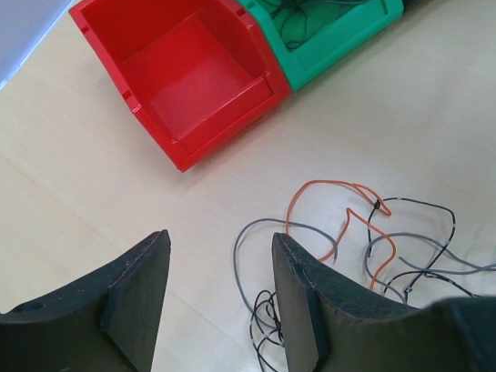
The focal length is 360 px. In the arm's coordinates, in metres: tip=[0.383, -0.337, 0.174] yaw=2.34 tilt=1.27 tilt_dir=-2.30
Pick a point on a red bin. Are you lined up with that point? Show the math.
Red bin: at (186, 66)
Spot straight below the gripper: (271, 286)
Error right in the image ≈ -0.078 m
Error up in the image ≈ 0.226 m
Image right, in the arm's axes = (cos(yaw), sin(yaw)) = (cos(2.34), sin(2.34)) = (-0.696, 0.718)
Image up, in the arm's axes = (-sin(yaw), cos(yaw)) = (-0.718, -0.696)
Move = error right × image right + error up × image up = -0.078 × (-0.696, 0.718) + 0.226 × (-0.718, -0.696) = (-0.108, -0.213) m
New position = tip + move = (0.383, -0.337) + (-0.108, -0.213) = (0.275, -0.550) m
Length of the move = √((-0.108)² + (-0.213)²) = 0.239 m
Lined up (within 0.02 m)? 0.239 ≥ 0.02, so no
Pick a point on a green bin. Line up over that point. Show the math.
Green bin: at (340, 32)
Spot straight below the gripper: (271, 286)
Error right in the image ≈ 0.076 m
Error up in the image ≈ 0.203 m
Image right, in the arm's axes = (cos(yaw), sin(yaw)) = (cos(2.34), sin(2.34)) = (-0.696, 0.718)
Image up, in the arm's axes = (-sin(yaw), cos(yaw)) = (-0.718, -0.696)
Move = error right × image right + error up × image up = 0.076 × (-0.696, 0.718) + 0.203 × (-0.718, -0.696) = (-0.199, -0.087) m
New position = tip + move = (0.383, -0.337) + (-0.199, -0.087) = (0.184, -0.424) m
Length of the move = √((-0.199)² + (-0.087)²) = 0.217 m
Lined up to begin with (within 0.02 m)? 0.217 ≥ 0.02, so no
